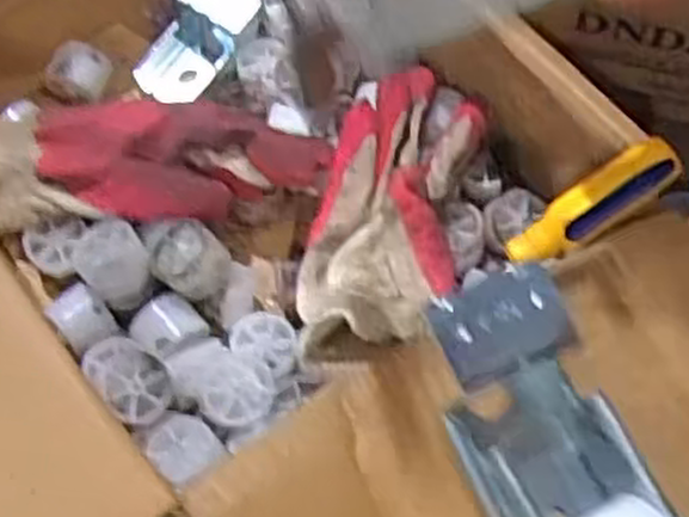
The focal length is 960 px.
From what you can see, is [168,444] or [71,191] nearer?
[168,444]

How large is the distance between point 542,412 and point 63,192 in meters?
0.307

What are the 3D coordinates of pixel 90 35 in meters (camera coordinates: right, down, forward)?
(-0.164, -0.144, 0.618)

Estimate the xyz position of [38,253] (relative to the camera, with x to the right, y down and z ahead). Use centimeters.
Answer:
(-17.0, -0.3, 53.6)

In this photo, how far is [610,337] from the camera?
0.432 metres

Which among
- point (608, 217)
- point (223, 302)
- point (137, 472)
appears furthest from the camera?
point (223, 302)

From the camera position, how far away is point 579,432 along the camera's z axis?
0.326 meters

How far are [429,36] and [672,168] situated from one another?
0.594ft

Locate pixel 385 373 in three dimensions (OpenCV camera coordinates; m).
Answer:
(0.018, 0.051, 0.430)

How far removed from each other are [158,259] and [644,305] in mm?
248

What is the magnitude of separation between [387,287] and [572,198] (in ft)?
0.371

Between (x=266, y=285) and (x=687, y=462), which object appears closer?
(x=687, y=462)

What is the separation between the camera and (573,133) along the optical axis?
18.49 inches

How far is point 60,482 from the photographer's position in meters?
0.384

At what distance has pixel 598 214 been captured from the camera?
1.408 feet

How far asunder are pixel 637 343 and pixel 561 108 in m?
0.121

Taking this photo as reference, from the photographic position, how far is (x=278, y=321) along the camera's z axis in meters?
0.512

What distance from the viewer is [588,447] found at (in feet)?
1.068

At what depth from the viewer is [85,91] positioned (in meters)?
0.582

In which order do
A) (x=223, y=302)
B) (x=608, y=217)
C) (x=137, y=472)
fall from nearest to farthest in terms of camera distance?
(x=137, y=472) → (x=608, y=217) → (x=223, y=302)

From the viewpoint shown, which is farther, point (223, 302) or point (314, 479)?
point (223, 302)

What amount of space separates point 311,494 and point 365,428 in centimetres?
4.0

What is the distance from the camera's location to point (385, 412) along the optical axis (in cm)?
42.7
